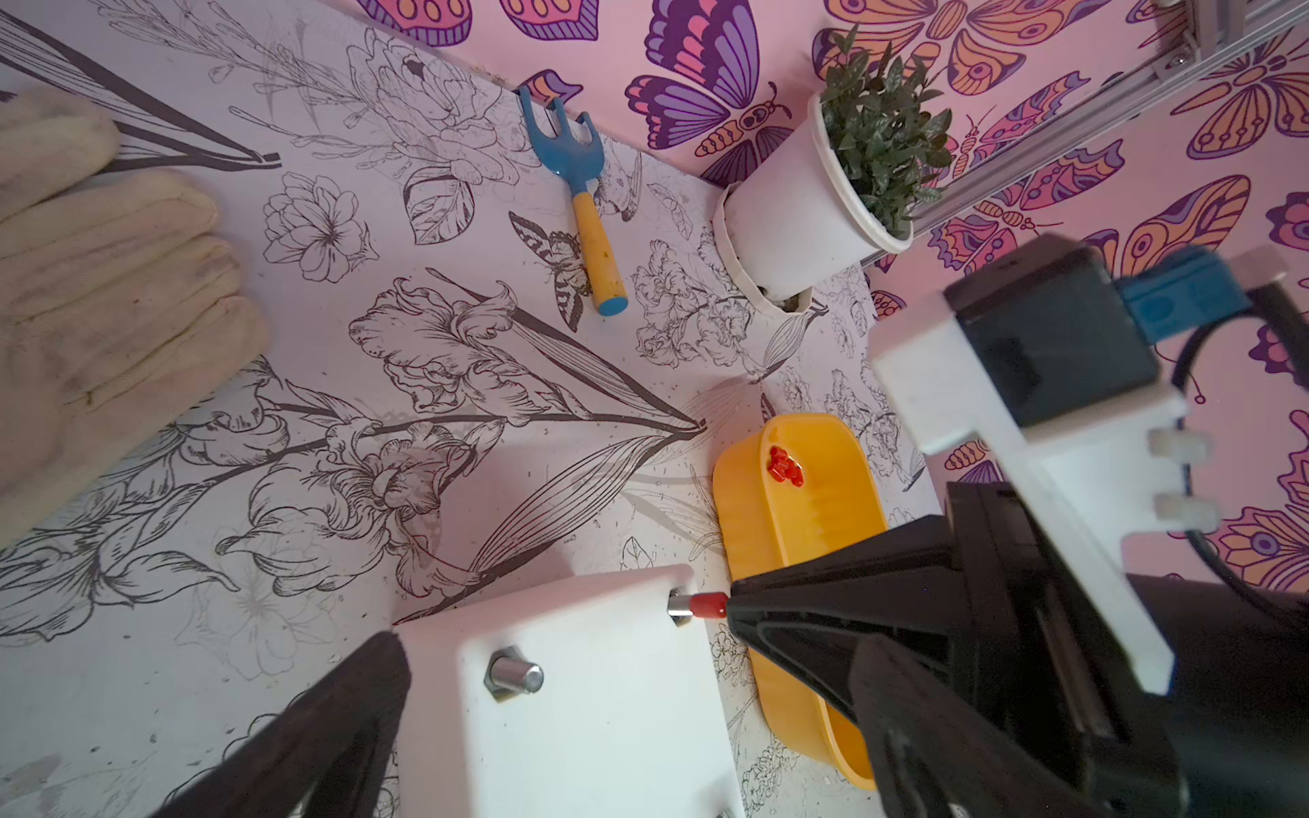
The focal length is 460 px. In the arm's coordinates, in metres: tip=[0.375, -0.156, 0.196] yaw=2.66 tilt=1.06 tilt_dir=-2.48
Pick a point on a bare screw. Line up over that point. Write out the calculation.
Bare screw: at (515, 673)
Where the gripper would land: (495, 654)
Gap right in the image ≈ 0.004 m
Gap up in the image ≈ -0.005 m
Image right, in the arm's axes = (cos(yaw), sin(yaw)) = (cos(2.66), sin(2.66)) = (-0.886, 0.463)
Image up, in the arm's axes = (-sin(yaw), cos(yaw)) = (-0.463, -0.886)
Move = gap right * image right + gap up * image up = 0.004 * (-0.886, 0.463) + (-0.005) * (-0.463, -0.886) = (-0.001, 0.006) m
Goal = tip + move = (0.375, -0.156) + (-0.001, 0.006) = (0.374, -0.150) m
Length of the move = sqrt((-0.001)^2 + 0.006^2) = 0.006 m
Lined up already (within 0.02 m)? 0.006 < 0.02, so yes
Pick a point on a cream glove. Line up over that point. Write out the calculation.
Cream glove: at (105, 283)
Where the gripper would land: (495, 654)
Gap right in the image ≈ -0.151 m
Gap up in the image ≈ 0.132 m
Image right, in the arm's axes = (cos(yaw), sin(yaw)) = (cos(2.66), sin(2.66)) = (-0.886, 0.463)
Image up, in the arm's axes = (-sin(yaw), cos(yaw)) = (-0.463, -0.886)
Move = gap right * image right + gap up * image up = -0.151 * (-0.886, 0.463) + 0.132 * (-0.463, -0.886) = (0.073, -0.187) m
Goal = tip + move = (0.375, -0.156) + (0.073, -0.187) = (0.448, -0.343) m
Length of the move = sqrt(0.073^2 + (-0.187)^2) = 0.201 m
Lined up already (within 0.02 m)? 0.201 >= 0.02, so no
